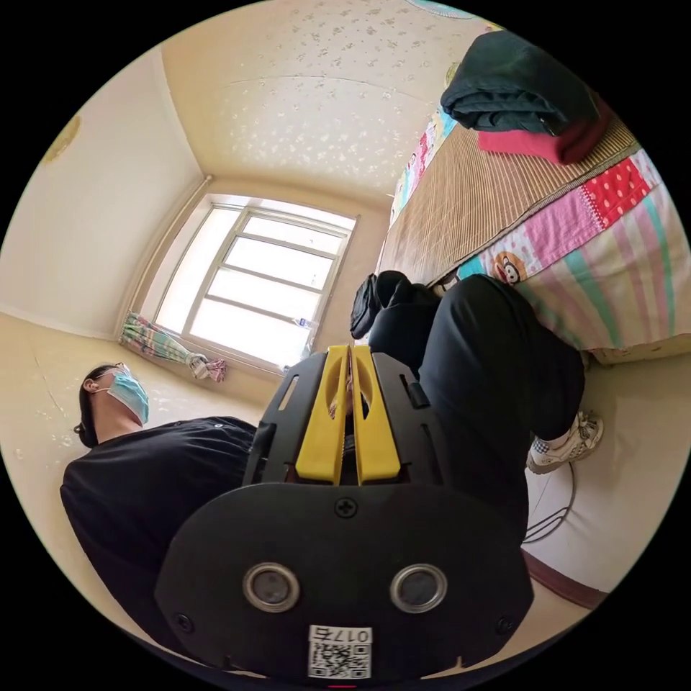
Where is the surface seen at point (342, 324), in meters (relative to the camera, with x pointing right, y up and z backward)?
(-0.013, 0.243, -1.676)

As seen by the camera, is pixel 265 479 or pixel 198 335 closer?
pixel 265 479

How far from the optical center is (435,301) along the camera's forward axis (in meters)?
0.394

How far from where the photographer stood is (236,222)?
1.866m

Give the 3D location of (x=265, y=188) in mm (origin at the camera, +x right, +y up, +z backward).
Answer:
(-887, 1859, -1717)

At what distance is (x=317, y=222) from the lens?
190.8 centimetres

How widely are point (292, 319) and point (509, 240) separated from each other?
1744 millimetres

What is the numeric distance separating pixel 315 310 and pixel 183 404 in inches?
50.61

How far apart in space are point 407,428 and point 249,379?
1.690 meters

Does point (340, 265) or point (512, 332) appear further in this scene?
point (340, 265)

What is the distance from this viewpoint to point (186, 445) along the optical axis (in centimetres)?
19.4

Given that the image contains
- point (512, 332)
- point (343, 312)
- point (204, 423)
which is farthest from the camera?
point (343, 312)

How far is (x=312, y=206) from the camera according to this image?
5.711 feet

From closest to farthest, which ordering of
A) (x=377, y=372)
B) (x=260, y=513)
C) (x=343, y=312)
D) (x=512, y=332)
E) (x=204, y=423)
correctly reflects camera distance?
(x=260, y=513), (x=377, y=372), (x=512, y=332), (x=204, y=423), (x=343, y=312)

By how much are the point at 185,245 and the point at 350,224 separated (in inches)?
79.92

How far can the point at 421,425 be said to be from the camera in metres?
0.072

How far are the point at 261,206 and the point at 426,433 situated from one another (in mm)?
2675

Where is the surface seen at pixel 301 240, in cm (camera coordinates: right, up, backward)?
(-46.3, 120.8, -192.8)

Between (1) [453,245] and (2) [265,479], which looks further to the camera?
(1) [453,245]

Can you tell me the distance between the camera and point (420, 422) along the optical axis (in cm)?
7.3

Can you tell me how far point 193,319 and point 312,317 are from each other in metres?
1.284

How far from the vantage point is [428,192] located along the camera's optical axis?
0.600 meters

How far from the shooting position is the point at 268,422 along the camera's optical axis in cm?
7.3
